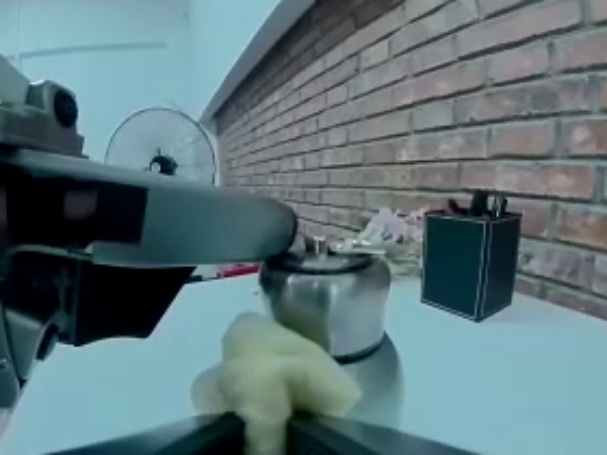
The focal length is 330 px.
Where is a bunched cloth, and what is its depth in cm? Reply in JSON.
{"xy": [272, 371], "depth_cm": 10.1}
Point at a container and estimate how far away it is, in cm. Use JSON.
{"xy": [334, 313], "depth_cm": 11.9}
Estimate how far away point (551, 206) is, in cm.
39.8
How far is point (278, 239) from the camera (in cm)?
13.4
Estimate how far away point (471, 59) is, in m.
0.483
